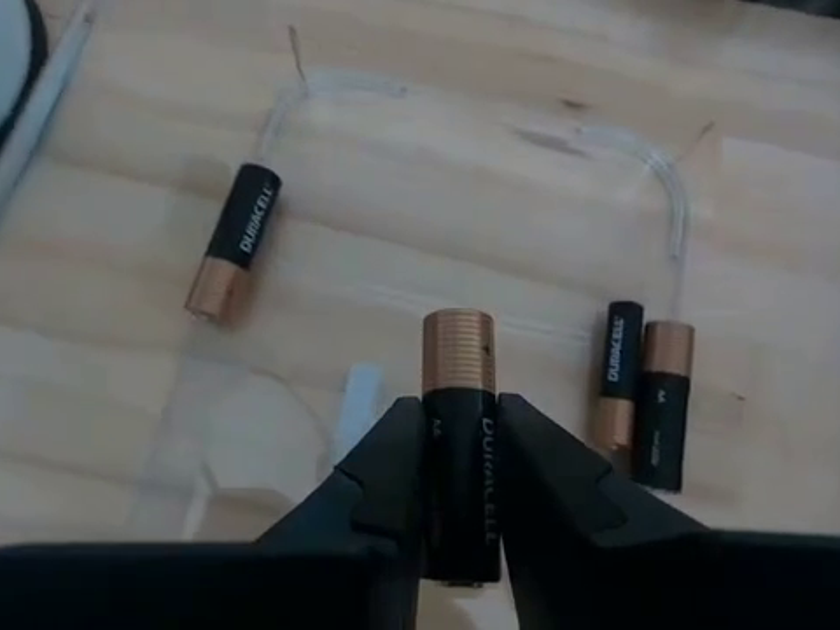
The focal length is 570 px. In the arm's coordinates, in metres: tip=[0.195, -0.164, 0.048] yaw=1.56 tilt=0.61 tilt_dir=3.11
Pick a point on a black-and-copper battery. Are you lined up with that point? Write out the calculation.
Black-and-copper battery: pixel (457, 350)
Where the gripper would land if lowered straight down: (447, 415)
Gap right in the image ≈ 0.001 m
Gap up in the image ≈ 0.011 m
Image right, in the arm's axes = (cos(yaw), sin(yaw)) = (cos(1.56), sin(1.56)) = (0.011, 1.000)
Image up, in the arm's axes = (-sin(yaw), cos(yaw)) = (-1.000, 0.011)
Move = gap right * image right + gap up * image up = 0.001 * (0.011, 1.000) + 0.011 * (-1.000, 0.011) = (-0.011, 0.001) m
New position = tip + move = (0.195, -0.164) + (-0.011, 0.001) = (0.184, -0.163) m
Length of the move = sqrt((-0.011)^2 + 0.001^2) = 0.011 m
Lined up (within 0.02 m)? 0.011 < 0.02, so yes
